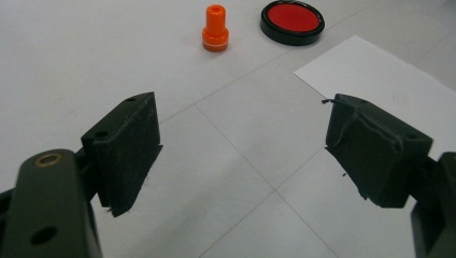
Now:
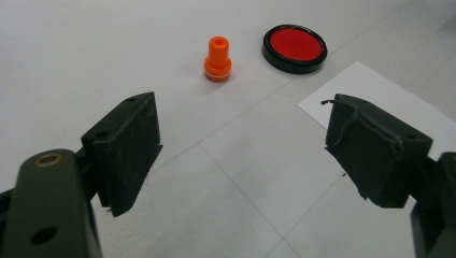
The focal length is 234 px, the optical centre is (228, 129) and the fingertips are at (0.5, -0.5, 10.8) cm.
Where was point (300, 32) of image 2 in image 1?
[298, 7]
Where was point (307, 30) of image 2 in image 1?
[304, 5]
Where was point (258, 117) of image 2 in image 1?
[254, 83]
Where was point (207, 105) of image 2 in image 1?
[204, 72]
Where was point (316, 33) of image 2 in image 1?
[314, 8]
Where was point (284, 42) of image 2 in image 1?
[282, 16]
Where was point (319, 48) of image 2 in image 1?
[317, 21]
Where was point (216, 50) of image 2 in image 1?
[213, 18]
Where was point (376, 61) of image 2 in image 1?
[375, 35]
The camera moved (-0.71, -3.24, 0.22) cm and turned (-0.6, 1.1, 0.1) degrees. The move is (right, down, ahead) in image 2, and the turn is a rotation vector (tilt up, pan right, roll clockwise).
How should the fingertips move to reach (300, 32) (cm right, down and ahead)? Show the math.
Same point in image 1: (298, 7)
Lens distortion: small
With the camera's turn undone = (298, 7) rotated by (0.6, -1.1, -0.1) degrees = (293, 4)
Disparity in y = 4 − 32 = -28 px
Pixels from centre = 4 − 129 = -125 px
Depth = (focal length × move down − pixels from centre × move ahead) ÷ disparity = (234 × (-3.24) − (-125) × 0.22) ÷ (-28) = (-758.16 − (-27.5)) ÷ (-28) = -730.66 ÷ (-28) = 26.1 cm
Right of the camera = (x − centre x) × depth ÷ focal length = (300 − 228) × 26.1 ÷ 234 = 8.0 cm
Down from the camera = (y − centre y) × depth ÷ focal length = (32 − 129) × 26.1 ÷ 234 = -10.8 cm
From the fingertips = (right, down, depth) − fingertips = (8.0, -10.8, 26.1) − (0.5, -0.5, 10.8) = (7.5, -10.3, 15.3) cm
Between the fingers? no
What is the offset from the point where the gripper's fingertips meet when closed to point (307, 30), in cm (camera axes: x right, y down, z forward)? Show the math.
Same point in image 1: (304, 5)
Lens distortion: small
With the camera's turn undone = (304, 5) rotated by (0.6, -1.1, -0.1) degrees = (299, 2)
Disparity in y = 2 − 30 = -28 px
Pixels from centre = 2 − 129 = -127 px
Depth = (focal length × move down − pixels from centre × move ahead) ÷ disparity = (234 × (-3.24) − (-127) × 0.22) ÷ (-28) = (-758.16 − (-27.94)) ÷ (-28) = -730.22 ÷ (-28) = 26.1 cm
Right of the camera = (x − centre x) × depth ÷ focal length = (307 − 228) × 26.1 ÷ 234 = 8.8 cm
Down from the camera = (y − centre y) × depth ÷ focal length = (30 − 129) × 26.1 ÷ 234 = -11.0 cm
From the fingertips = (right, down, depth) − fingertips = (8.8, -11.0, 26.1) − (0.5, -0.5, 10.8) = (8.3, -10.5, 15.3) cm
Between the fingers? no
